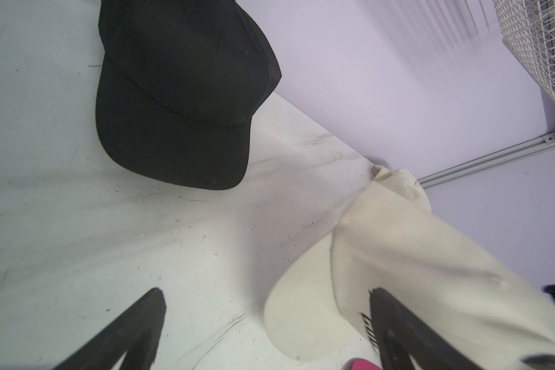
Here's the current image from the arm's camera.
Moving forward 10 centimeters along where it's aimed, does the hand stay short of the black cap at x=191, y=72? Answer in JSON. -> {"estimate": true}
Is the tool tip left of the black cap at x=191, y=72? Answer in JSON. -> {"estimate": false}
